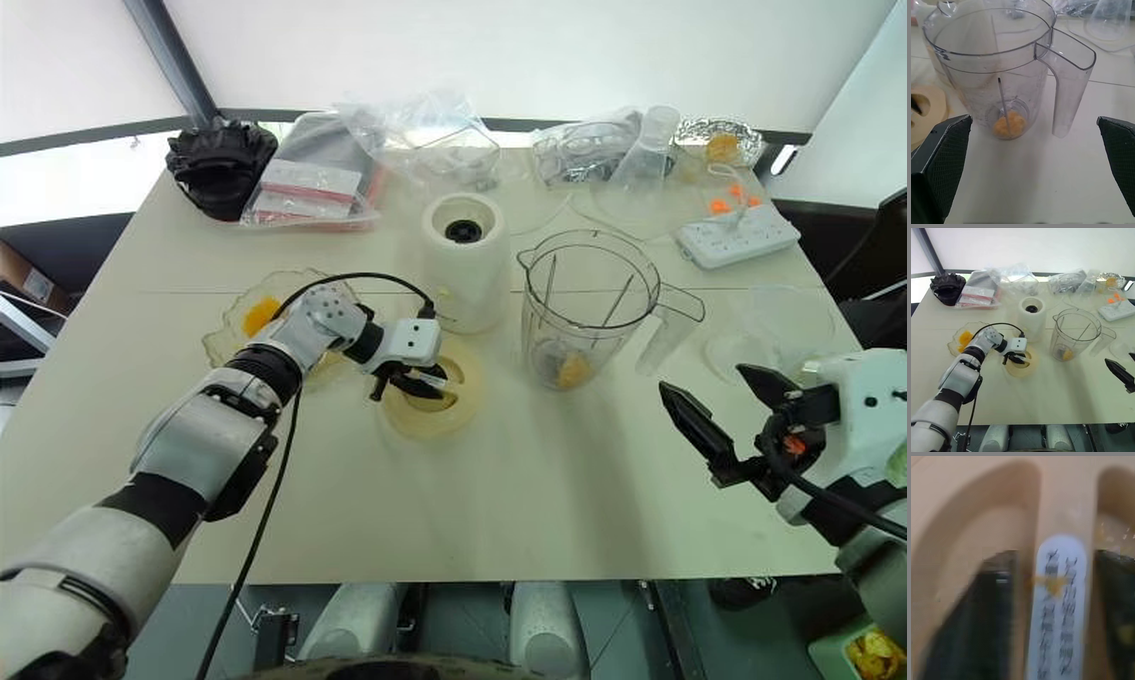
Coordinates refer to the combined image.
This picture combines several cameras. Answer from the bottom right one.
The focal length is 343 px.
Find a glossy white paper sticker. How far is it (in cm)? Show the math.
Position in the image: (1058, 619)
Opposite edges: (1032, 616), (1084, 621)
Size in the image = √((1084 - 1032)² + (621 - 616)²) = 52 px
Physical size ≈ 1.3 cm
Depth = focal length × physical size / size in the image = 343 × 1.3 / 52 = 8.6 cm
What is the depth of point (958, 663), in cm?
6.3
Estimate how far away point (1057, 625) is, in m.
0.082
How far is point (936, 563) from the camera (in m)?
0.106
